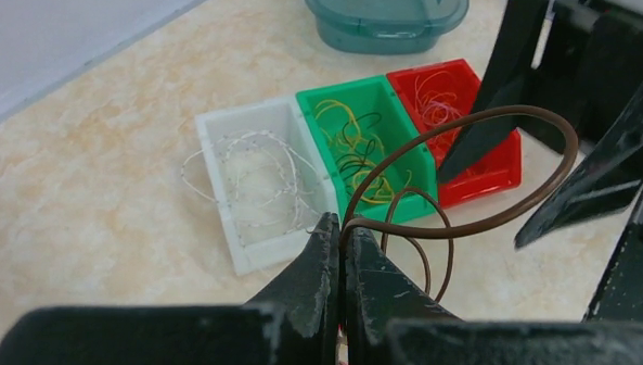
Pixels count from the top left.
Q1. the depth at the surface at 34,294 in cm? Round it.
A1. approximately 50 cm

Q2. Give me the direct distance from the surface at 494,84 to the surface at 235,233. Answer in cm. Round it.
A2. approximately 30 cm

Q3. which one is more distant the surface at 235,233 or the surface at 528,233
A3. the surface at 235,233

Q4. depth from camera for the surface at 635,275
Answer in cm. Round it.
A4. approximately 55 cm

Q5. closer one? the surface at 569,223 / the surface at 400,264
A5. the surface at 569,223

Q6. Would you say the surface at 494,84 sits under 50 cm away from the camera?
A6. yes

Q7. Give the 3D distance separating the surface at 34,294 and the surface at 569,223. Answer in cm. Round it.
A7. approximately 51 cm

